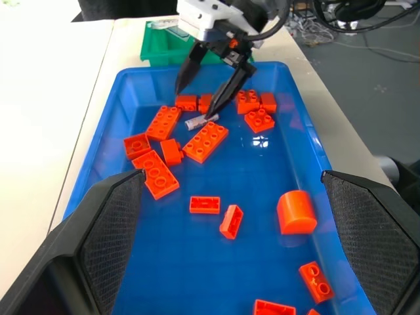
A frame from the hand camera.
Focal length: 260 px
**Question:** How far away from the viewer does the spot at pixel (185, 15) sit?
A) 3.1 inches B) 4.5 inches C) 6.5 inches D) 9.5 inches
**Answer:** D

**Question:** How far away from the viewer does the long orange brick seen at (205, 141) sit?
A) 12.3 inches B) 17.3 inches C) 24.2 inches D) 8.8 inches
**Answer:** A

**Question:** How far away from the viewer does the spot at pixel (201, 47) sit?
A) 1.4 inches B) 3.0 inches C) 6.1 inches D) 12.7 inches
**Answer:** D

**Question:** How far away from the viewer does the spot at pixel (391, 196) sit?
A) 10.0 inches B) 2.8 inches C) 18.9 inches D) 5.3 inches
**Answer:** B

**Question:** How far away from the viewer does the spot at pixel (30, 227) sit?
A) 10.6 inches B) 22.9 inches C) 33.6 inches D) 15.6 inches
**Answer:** A

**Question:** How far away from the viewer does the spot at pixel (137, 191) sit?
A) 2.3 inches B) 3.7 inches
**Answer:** B

